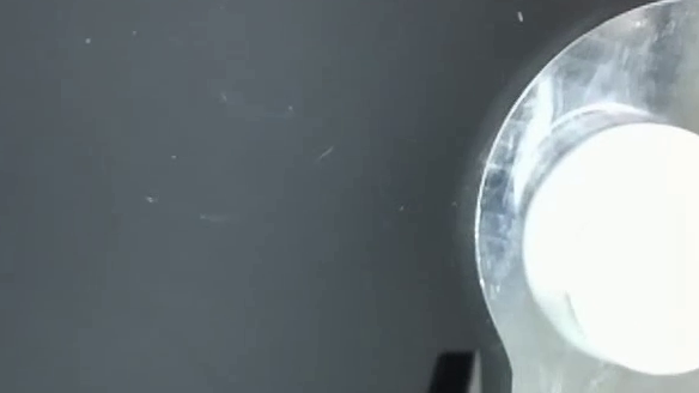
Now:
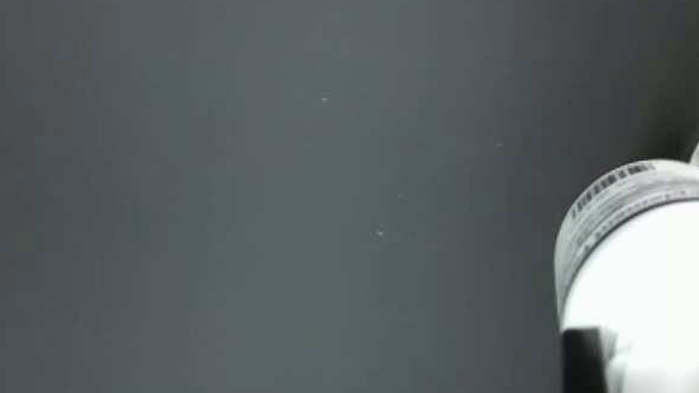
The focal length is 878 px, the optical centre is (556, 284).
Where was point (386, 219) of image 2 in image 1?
[154, 184]
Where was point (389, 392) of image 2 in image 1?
[155, 383]
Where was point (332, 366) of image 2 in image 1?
[87, 350]
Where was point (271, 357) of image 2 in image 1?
[13, 337]
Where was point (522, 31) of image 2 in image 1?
out of view
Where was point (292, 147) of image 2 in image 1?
[43, 93]
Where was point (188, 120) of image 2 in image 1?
out of view
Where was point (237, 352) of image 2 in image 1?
out of view
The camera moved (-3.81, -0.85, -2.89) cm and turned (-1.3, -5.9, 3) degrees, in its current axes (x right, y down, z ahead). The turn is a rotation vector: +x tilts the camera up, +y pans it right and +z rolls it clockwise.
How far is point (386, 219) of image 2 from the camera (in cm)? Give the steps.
Same point in image 1: (154, 184)
Lens distortion: small
With the camera's turn undone = (154, 184) rotated by (1.3, 5.9, -3) degrees = (253, 186)
Disparity in x = 253 − 386 = -133 px
Pixels from centre = 253 − 556 = -303 px
Depth = (focal length × move right − pixels from centre × move ahead) / disparity = (878 × (-3.81) − (-303) × (-2.89)) / (-133) = (-3345.18 − 875.67) / (-133) = -4220.85 / (-133) = 31.7 cm
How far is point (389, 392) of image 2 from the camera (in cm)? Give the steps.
Same point in image 1: (155, 383)
Lens distortion: small
With the camera's turn undone = (155, 383) rotated by (1.3, 5.9, -3) degrees = (265, 377)
Disparity in x = 265 − 389 = -124 px
Pixels from centre = 265 − 556 = -291 px
Depth = (focal length × move right − pixels from centre × move ahead) / disparity = (878 × (-3.81) − (-291) × (-2.89)) / (-124) = (-3345.18 − 840.99) / (-124) = -4186.17 / (-124) = 33.8 cm
